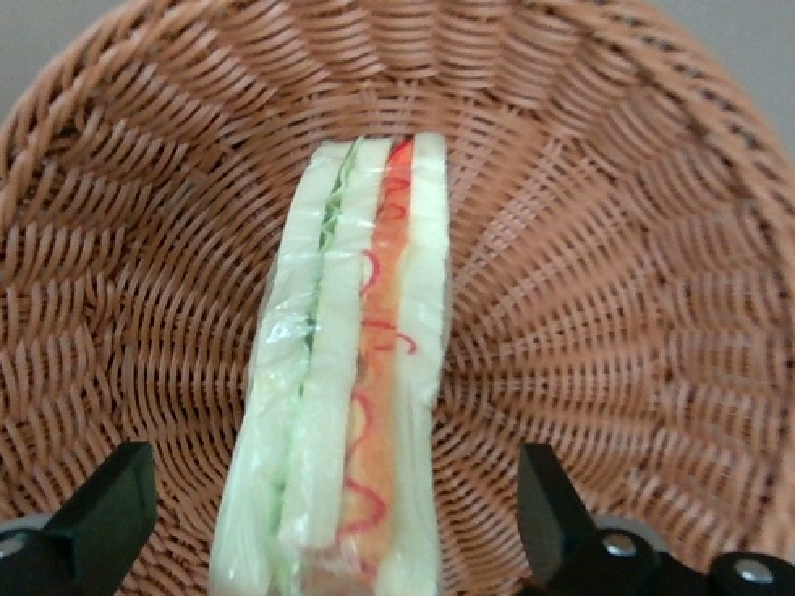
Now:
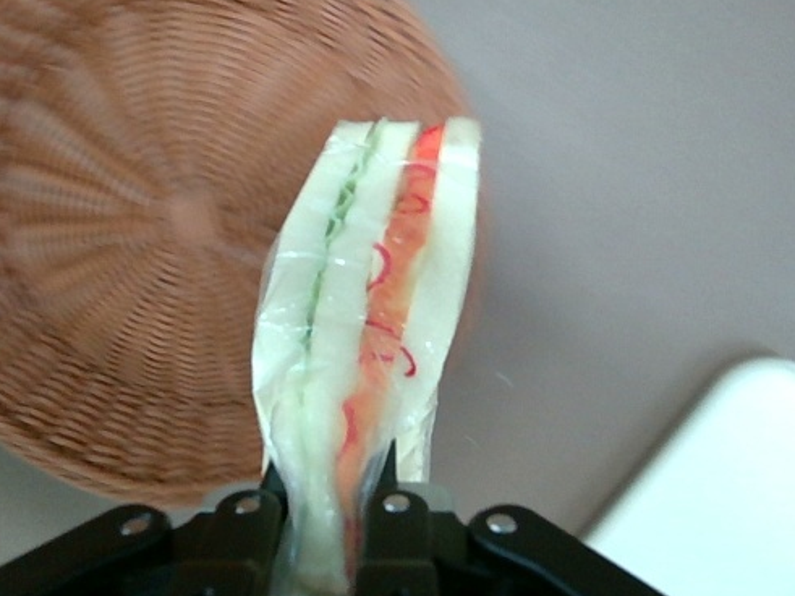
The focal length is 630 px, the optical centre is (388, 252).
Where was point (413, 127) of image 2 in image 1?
moved
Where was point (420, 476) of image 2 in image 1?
moved
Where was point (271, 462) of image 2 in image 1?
on the gripper
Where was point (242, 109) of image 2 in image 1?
[467, 238]
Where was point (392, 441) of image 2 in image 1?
moved
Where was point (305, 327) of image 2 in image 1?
moved
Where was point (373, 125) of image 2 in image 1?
moved
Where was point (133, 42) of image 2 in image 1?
[337, 133]
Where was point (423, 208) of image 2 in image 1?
moved
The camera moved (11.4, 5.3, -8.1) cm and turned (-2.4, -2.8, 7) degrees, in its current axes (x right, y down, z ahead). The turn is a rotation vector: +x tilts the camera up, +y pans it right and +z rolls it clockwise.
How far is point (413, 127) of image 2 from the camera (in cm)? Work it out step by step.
Match in image 1: it moved, so can't triangulate
Estimated depth ≈ 18.2 cm
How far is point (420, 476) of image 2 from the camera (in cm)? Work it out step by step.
Match in image 1: it moved, so can't triangulate
Estimated depth ≈ 14.2 cm
